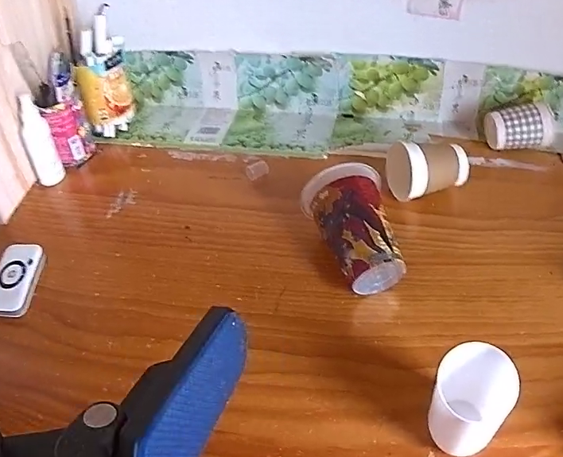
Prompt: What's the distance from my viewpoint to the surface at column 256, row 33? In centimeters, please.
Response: 65.0 cm

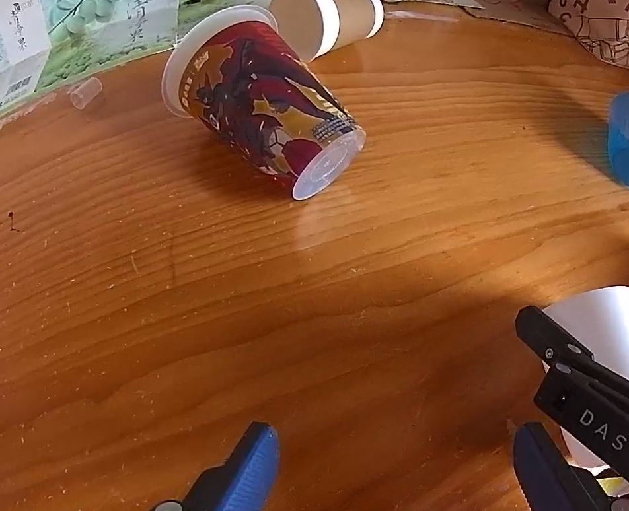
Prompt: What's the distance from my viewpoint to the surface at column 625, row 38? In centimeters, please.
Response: 37.9 cm

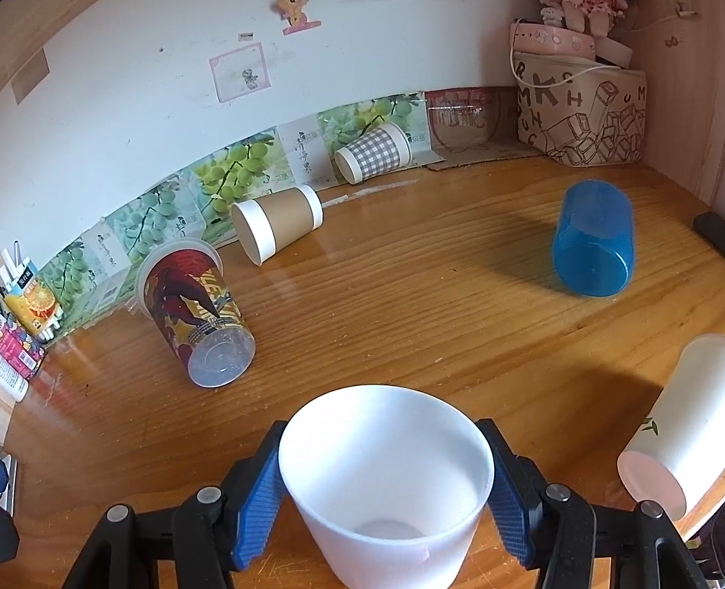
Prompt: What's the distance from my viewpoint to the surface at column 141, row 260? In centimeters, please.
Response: 47.4 cm

